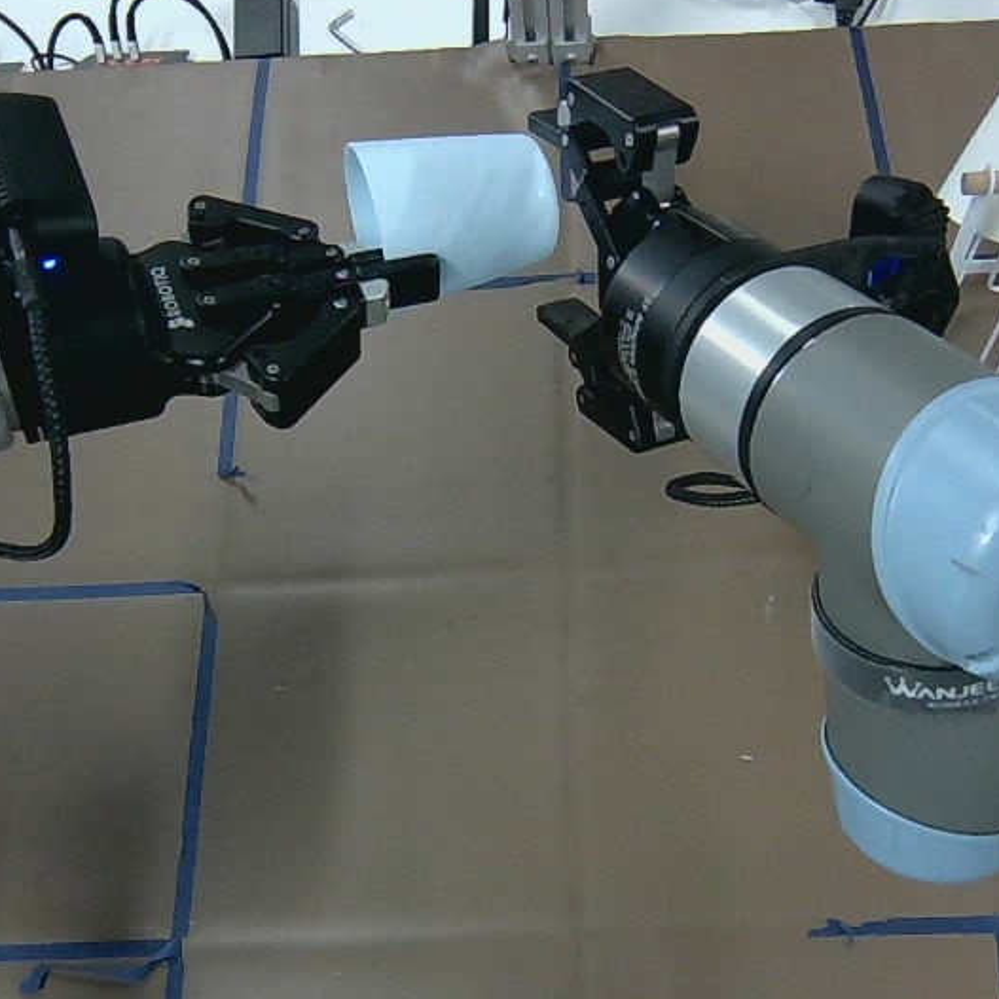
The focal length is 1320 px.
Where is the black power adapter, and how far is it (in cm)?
(264, 12), 120.7 cm
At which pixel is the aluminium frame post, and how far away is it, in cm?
(548, 21), 103.4 cm
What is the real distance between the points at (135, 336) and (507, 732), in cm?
40.1
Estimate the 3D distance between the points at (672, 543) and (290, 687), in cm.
27.1
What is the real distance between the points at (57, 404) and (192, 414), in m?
0.44
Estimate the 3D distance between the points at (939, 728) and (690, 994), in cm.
40.1
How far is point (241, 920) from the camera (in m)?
0.80
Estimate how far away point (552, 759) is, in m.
0.83
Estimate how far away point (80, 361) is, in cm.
50.6
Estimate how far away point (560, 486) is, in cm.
91.0
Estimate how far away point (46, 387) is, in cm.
50.4
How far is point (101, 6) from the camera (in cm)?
121.5
